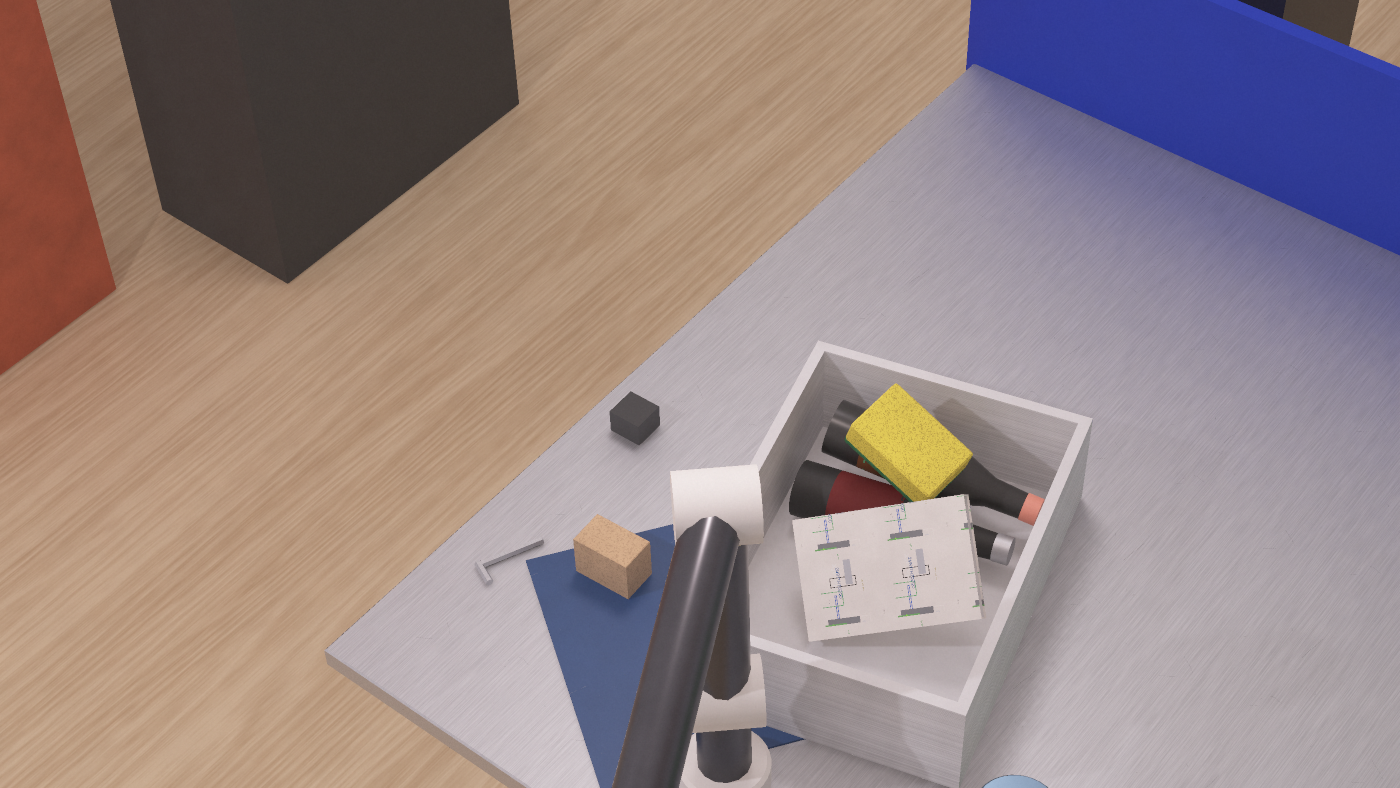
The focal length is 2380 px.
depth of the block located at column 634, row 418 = 2.6 m.
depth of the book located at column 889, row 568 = 2.3 m.
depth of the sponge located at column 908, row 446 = 2.4 m.
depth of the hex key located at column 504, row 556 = 2.5 m.
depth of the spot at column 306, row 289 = 3.6 m.
